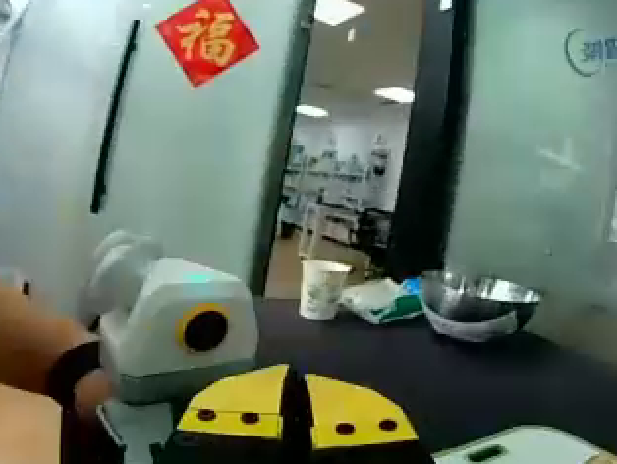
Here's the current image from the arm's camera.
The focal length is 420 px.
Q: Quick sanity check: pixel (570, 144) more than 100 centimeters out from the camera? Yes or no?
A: No
